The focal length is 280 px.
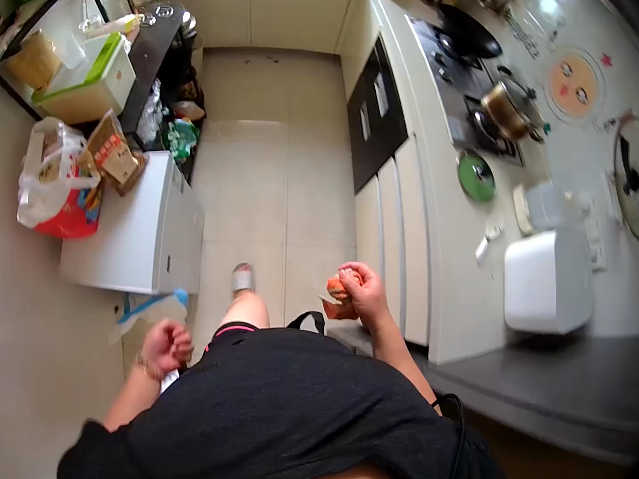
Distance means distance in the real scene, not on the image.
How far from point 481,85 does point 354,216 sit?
0.901 m

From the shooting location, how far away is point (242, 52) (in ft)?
5.482

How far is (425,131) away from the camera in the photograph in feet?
2.405

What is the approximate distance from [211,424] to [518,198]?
3.162 feet

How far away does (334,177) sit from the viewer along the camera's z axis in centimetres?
148.3

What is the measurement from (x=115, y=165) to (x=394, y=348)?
0.840m

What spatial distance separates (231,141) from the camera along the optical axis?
1.479 metres

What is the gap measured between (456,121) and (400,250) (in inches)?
18.67

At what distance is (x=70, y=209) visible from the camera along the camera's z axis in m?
0.495

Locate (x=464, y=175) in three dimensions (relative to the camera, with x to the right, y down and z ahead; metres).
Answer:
(0.434, -0.185, 0.718)

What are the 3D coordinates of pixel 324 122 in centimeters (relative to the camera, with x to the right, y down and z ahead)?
(4.5, -71.3, 158.6)

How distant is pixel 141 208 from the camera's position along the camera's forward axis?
71.0 centimetres

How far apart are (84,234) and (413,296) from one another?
102.8cm

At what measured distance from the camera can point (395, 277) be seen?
36.91 inches

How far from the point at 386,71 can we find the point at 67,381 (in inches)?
84.52

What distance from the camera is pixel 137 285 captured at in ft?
2.320

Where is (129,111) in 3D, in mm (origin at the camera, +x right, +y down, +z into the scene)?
(-581, -409, 641)

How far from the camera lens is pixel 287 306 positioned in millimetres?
1346
